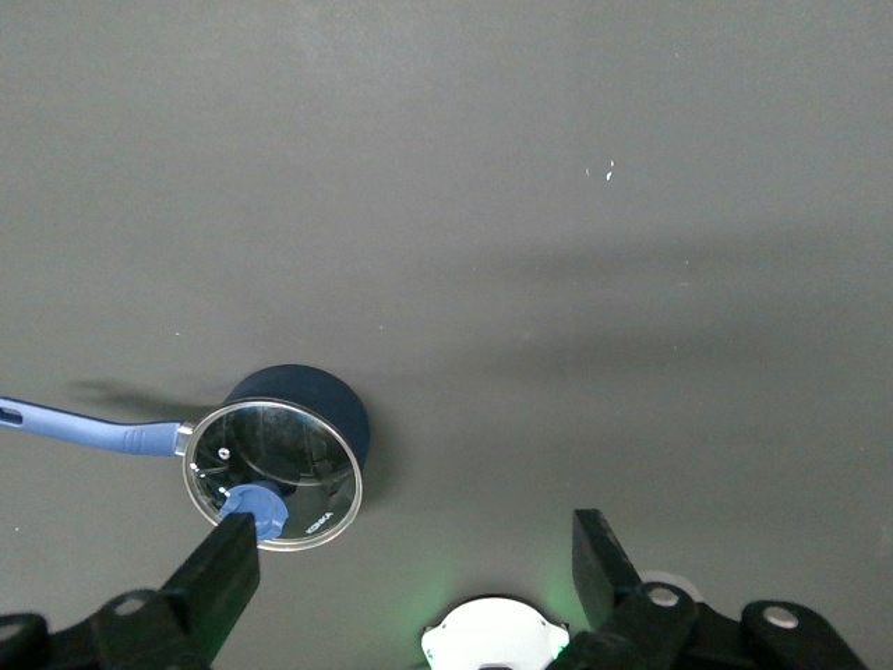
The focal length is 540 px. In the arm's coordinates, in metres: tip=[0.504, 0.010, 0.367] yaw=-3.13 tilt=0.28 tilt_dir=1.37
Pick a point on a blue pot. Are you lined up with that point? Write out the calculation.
Blue pot: at (279, 461)
Where the gripper would land: (462, 267)
Gap right in the image ≈ -0.175 m
Gap up in the image ≈ -0.172 m
Image right, in the arm's axes = (cos(yaw), sin(yaw)) = (cos(-3.13), sin(-3.13)) = (-1.000, -0.012)
Image up, in the arm's axes = (-sin(yaw), cos(yaw)) = (0.012, -1.000)
Move = gap right × image right + gap up × image up = -0.175 × (-1.000, -0.012) + (-0.172) × (0.012, -1.000) = (0.173, 0.174) m
Goal = tip + move = (0.504, 0.010) + (0.173, 0.174) = (0.677, 0.184) m
Distance to move = √(0.173² + 0.174²) = 0.245 m
Lined up (within 0.02 m)? 0.245 ≥ 0.02, so no
